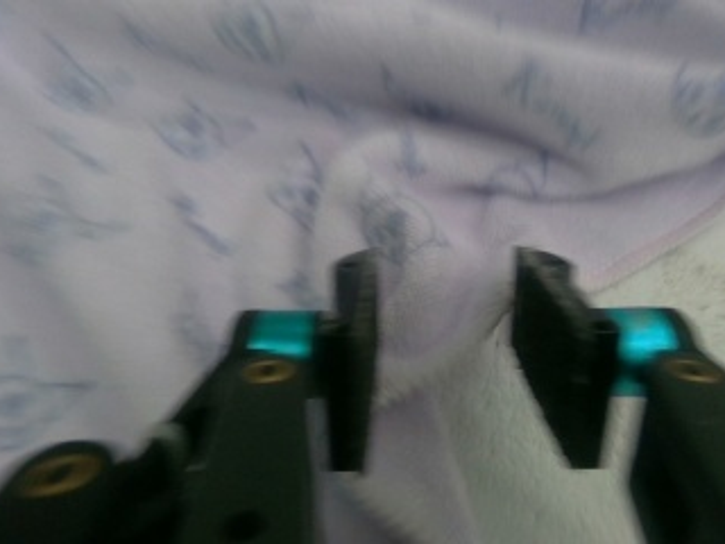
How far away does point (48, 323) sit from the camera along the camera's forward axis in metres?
0.129

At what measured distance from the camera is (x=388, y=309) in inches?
4.39

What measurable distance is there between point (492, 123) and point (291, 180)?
0.060 m

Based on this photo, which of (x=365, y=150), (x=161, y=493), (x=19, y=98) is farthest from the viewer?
(x=19, y=98)

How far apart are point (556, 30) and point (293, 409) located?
0.137 metres

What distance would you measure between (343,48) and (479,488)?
0.120 meters

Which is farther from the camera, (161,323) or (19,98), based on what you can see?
(19,98)

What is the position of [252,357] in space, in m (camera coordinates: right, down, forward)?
(-0.016, 0.013, 0.074)

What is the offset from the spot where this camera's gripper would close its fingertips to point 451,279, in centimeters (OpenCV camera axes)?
(0.4, -0.7, 0.2)

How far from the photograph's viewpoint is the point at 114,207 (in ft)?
0.490

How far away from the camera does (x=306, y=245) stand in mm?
129

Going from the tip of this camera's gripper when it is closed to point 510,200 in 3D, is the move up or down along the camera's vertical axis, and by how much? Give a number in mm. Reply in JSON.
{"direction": "up", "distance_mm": 29}

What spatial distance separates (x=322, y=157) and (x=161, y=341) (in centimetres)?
6.7

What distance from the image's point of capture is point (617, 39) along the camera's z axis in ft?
0.445

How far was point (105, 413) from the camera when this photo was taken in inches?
4.41

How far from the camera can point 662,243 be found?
0.131 m

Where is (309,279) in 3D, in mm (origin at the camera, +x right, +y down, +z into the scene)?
(-13, 2, 122)

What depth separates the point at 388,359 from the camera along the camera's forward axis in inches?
4.24

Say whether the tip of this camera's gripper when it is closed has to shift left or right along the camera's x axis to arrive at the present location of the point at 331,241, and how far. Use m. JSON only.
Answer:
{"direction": "left", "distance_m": 0.024}

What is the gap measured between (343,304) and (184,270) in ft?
0.216

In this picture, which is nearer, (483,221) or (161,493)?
(161,493)

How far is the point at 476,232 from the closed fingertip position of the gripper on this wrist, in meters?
0.029

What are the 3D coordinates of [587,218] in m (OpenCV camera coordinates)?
(0.061, -0.014, 0.128)

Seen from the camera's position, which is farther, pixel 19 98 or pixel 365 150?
pixel 19 98

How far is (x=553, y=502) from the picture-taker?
0.108 m

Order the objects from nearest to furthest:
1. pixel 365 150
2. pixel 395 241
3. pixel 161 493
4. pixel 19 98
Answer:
pixel 161 493, pixel 395 241, pixel 365 150, pixel 19 98

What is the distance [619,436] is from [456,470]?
3.9cm
